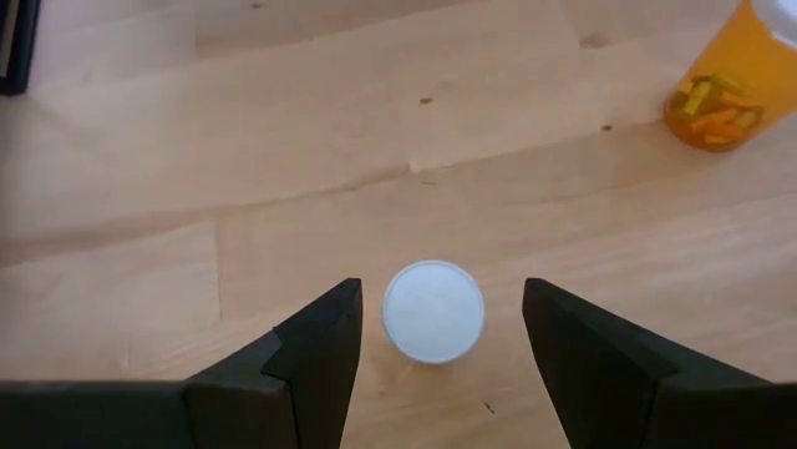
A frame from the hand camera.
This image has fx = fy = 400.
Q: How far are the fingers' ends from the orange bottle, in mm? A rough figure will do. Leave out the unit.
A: 140
